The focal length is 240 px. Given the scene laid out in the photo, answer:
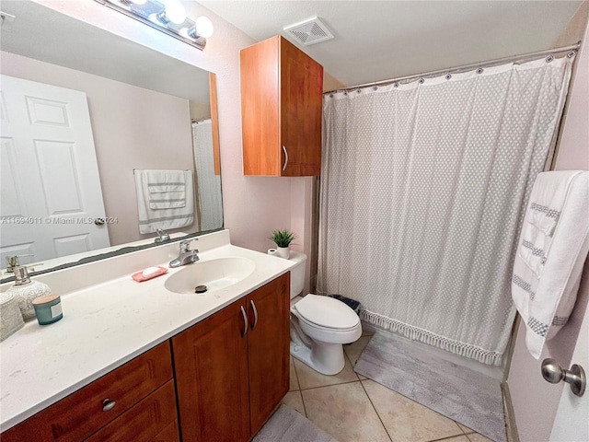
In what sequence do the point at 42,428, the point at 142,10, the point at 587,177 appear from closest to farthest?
1. the point at 42,428
2. the point at 587,177
3. the point at 142,10

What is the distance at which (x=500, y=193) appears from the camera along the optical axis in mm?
1428

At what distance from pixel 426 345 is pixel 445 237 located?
874 millimetres

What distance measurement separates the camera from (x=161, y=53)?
1.17 meters

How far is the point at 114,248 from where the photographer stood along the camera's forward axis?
1.08m

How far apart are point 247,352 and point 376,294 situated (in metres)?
1.28

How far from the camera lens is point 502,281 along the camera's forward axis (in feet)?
4.85

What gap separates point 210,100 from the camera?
1384 millimetres

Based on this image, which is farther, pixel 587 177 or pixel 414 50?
pixel 414 50

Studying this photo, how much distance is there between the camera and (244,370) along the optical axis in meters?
1.05

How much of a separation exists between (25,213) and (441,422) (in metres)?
2.16

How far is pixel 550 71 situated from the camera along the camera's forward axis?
4.06ft

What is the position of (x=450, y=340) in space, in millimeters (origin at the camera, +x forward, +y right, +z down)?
(1726, 1102, 842)

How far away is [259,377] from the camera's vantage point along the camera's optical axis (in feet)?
3.80

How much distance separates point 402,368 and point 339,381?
18.7 inches

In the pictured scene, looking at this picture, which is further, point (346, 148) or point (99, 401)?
point (346, 148)

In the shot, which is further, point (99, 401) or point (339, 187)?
point (339, 187)

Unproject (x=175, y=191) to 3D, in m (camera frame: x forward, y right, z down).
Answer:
(1.30, -0.64, -0.15)

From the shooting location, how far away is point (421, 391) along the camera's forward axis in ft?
5.10

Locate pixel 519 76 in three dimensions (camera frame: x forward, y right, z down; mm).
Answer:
(1307, 1203, -770)

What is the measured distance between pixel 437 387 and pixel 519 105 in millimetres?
1745

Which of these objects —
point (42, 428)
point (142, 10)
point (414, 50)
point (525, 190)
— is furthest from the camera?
point (414, 50)

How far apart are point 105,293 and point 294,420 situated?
1.17 metres
